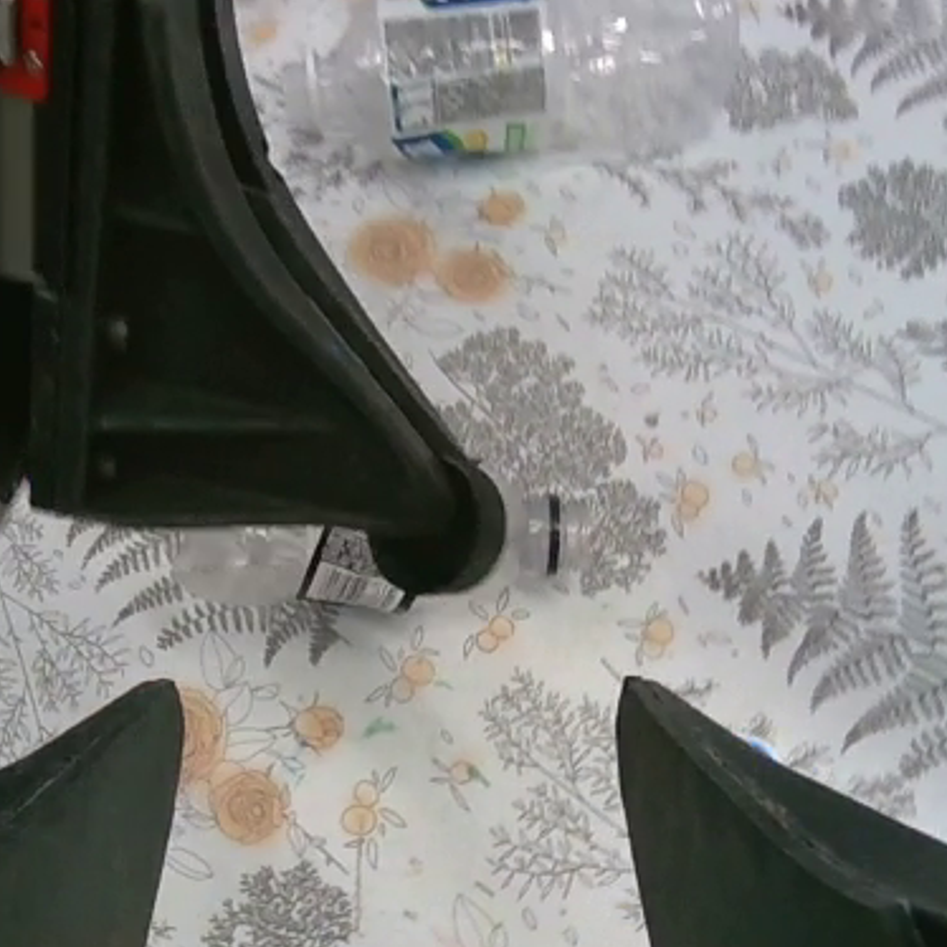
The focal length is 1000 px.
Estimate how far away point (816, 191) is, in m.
0.446
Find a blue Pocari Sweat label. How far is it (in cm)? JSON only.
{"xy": [467, 82], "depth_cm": 41.5}
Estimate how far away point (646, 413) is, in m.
0.416
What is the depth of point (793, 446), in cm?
40.5
